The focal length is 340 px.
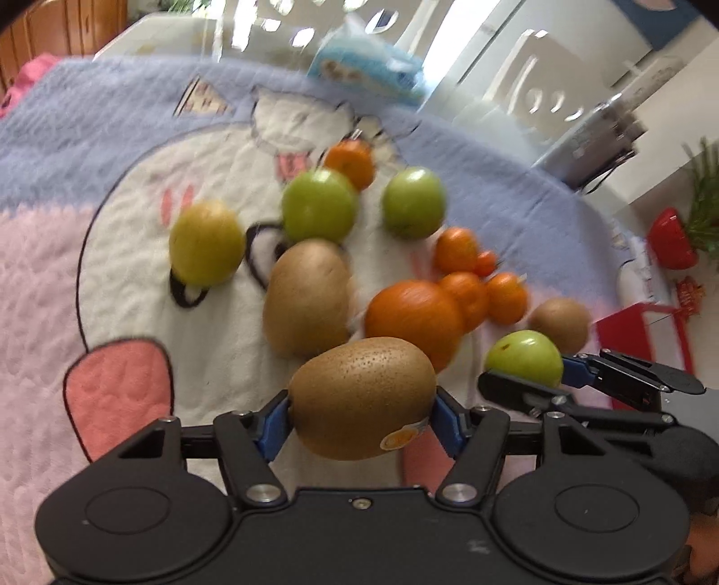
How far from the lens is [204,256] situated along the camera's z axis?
0.505 feet

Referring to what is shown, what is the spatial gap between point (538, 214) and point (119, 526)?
40.9 cm

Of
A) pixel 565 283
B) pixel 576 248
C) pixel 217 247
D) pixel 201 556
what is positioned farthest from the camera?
pixel 576 248

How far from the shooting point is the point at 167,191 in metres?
0.187

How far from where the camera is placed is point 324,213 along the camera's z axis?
18.6cm

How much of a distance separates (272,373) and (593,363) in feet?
0.622

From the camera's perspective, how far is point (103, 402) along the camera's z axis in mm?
135

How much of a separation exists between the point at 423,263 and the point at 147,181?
8.23 inches

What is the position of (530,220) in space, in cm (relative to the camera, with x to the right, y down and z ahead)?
(18.4, -10.2, 31.9)

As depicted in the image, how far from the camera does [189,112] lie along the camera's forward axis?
0.696 feet

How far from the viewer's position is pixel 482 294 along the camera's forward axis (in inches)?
8.65

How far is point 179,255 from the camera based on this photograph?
15.1 cm

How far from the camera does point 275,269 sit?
16.7cm

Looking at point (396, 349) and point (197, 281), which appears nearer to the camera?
point (396, 349)

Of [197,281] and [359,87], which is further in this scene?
[359,87]

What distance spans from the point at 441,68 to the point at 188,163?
1.691 feet

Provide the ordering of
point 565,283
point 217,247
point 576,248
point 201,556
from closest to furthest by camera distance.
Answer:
point 201,556, point 217,247, point 565,283, point 576,248

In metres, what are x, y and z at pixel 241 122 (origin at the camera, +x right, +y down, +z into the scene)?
(-0.096, -0.157, 0.227)

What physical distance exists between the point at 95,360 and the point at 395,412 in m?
0.160

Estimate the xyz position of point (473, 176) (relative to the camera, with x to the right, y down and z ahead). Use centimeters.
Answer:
(11.5, -14.1, 30.7)

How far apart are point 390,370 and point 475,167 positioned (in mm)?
281

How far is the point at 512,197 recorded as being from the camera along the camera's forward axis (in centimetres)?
32.0

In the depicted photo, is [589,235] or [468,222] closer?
[468,222]
